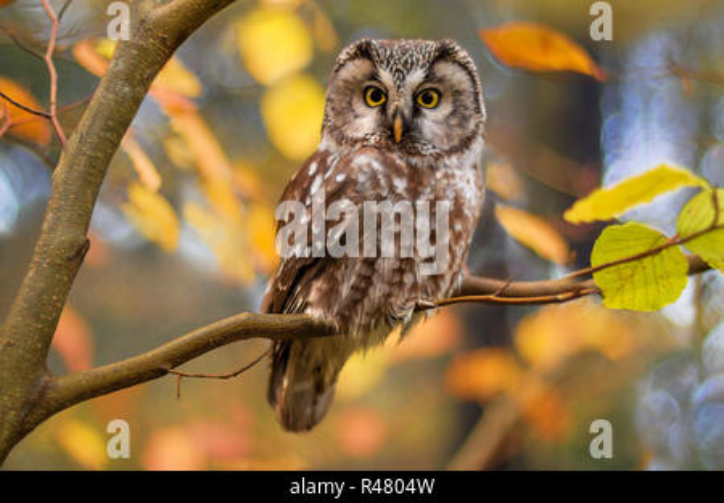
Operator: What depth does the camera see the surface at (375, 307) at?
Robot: 19.1 inches
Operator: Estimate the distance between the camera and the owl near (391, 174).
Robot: 18.8 inches
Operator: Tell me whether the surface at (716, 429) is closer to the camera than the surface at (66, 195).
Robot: Nope
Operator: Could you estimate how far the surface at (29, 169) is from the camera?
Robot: 22.6 inches
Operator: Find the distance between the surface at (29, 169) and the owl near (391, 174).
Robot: 10.4 inches
